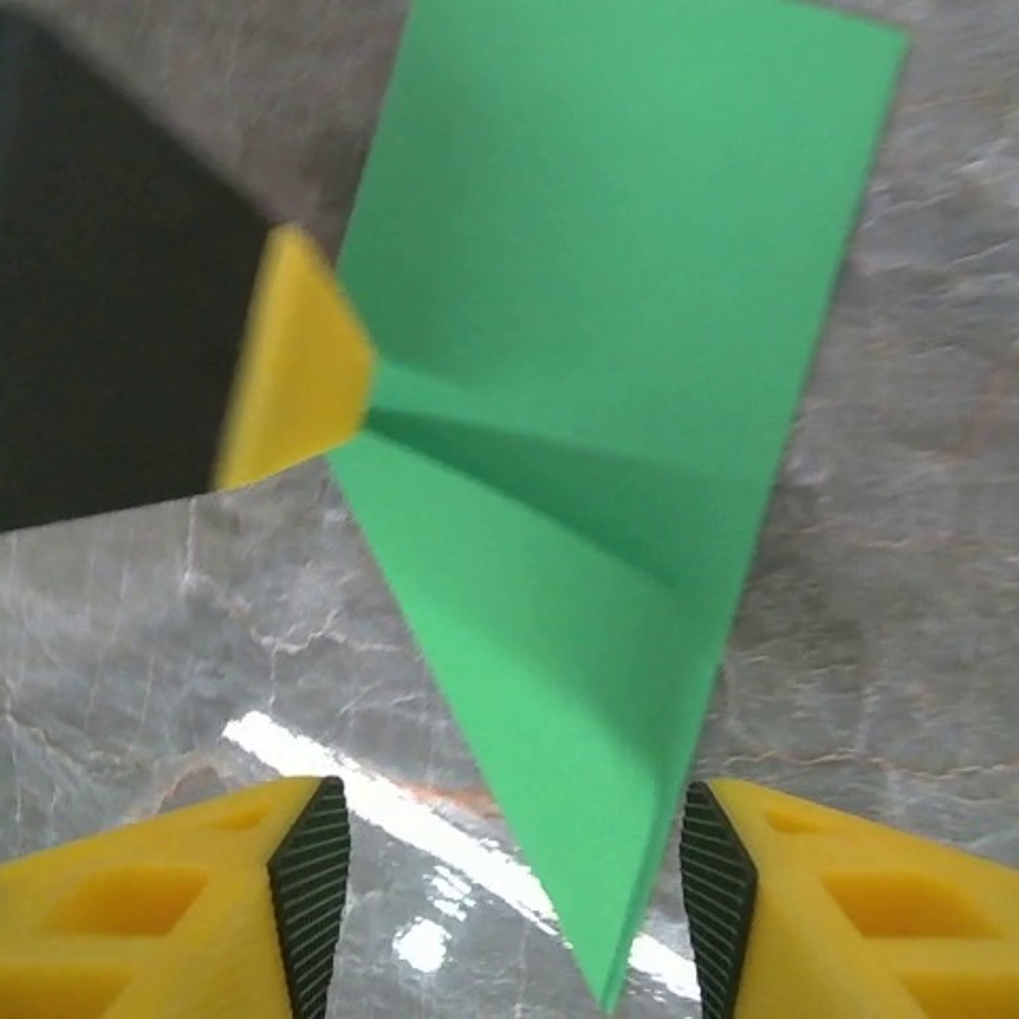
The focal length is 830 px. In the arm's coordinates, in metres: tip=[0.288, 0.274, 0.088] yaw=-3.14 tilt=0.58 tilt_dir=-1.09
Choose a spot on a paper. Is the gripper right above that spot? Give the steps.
Paper: pixel (593, 640)
Spot straight below the gripper: (621, 702)
Error right in the image ≈ -0.006 m
Error up in the image ≈ 0.012 m
Image right, in the arm's axes = (cos(yaw), sin(yaw)) = (cos(-3.14), sin(-3.14)) = (-1.000, -0.002)
Image up, in the arm's axes = (-sin(yaw), cos(yaw)) = (0.002, -1.000)
Move = error right · image right + error up · image up = -0.006 · (-1.000, -0.002) + 0.012 · (0.002, -1.000) = (0.006, -0.012) m
New position = tip + move = (0.288, 0.274) + (0.006, -0.012) = (0.294, 0.262) m
Length of the move = √(0.006² + (-0.012)²) = 0.013 m
Lined up (within 0.02 m)? 0.013 < 0.02, so yes
